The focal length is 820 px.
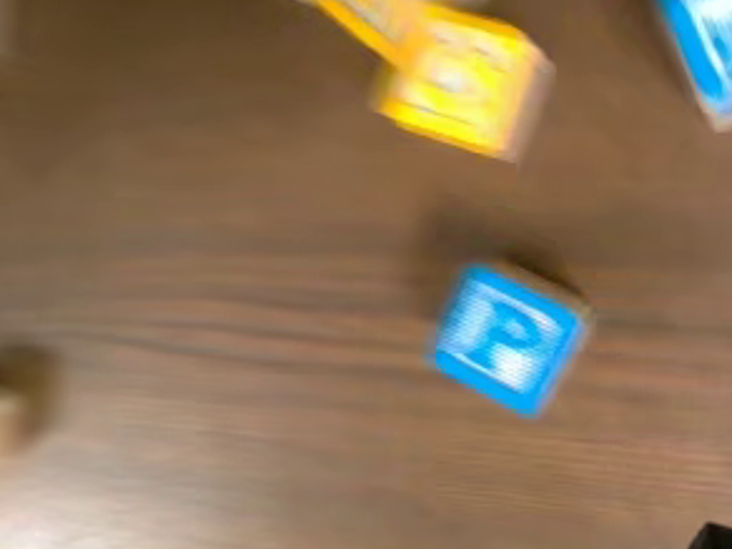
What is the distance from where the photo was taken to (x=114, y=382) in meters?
0.306

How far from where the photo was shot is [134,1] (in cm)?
29.1

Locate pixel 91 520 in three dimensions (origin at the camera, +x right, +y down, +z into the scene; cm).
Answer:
(-11.2, 10.0, 31.5)

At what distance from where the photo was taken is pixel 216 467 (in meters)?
0.293

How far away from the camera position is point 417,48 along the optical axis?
0.227 m

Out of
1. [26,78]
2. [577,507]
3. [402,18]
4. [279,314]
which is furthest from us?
[26,78]

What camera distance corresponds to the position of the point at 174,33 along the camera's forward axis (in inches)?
11.26

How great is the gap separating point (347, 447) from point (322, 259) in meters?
0.064

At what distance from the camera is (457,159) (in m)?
0.256

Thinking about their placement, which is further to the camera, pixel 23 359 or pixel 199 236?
pixel 23 359

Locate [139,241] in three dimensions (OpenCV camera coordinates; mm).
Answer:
(-85, -12, 297)

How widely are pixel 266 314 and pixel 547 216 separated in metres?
0.098

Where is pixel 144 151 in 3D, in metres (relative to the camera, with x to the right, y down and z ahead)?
(-0.082, -0.045, 0.294)

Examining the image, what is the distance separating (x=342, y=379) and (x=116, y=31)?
15.1 centimetres

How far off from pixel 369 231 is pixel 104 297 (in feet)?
0.363

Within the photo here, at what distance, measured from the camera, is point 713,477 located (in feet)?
0.780

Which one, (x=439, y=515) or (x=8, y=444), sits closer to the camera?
(x=439, y=515)

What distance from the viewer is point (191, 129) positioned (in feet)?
0.940

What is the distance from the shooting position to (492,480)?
0.258 meters

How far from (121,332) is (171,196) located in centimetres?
5.6

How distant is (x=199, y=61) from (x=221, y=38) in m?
0.011

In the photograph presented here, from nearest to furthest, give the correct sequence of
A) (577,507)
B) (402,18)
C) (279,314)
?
(402,18) → (577,507) → (279,314)

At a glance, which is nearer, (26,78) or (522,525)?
(522,525)
